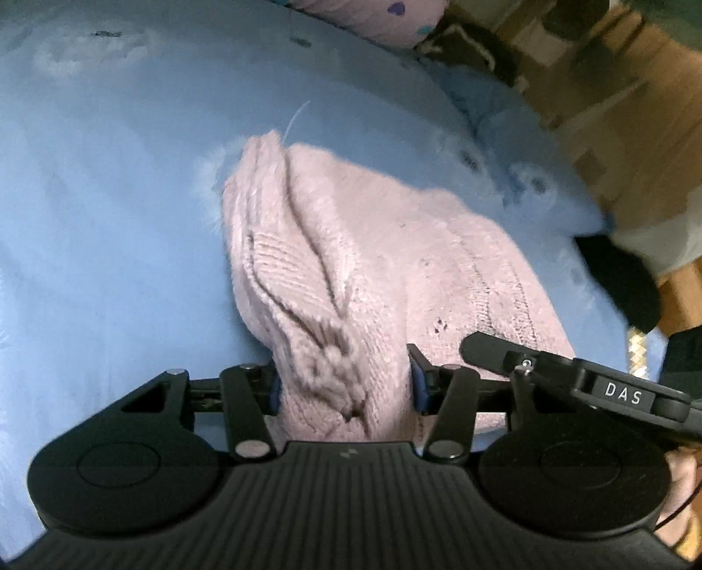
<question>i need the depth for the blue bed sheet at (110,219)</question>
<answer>16.7 centimetres, roughly.</answer>
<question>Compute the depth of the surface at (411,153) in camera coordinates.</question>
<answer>Its depth is about 42.4 centimetres.</answer>
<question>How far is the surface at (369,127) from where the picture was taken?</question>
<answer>I'd estimate 39.9 centimetres.</answer>
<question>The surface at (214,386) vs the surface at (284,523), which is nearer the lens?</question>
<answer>The surface at (284,523), by the look of it.</answer>
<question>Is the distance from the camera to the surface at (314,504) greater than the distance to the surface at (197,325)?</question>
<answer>Nope</answer>
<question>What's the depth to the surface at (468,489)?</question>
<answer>It's 4.8 centimetres away.</answer>
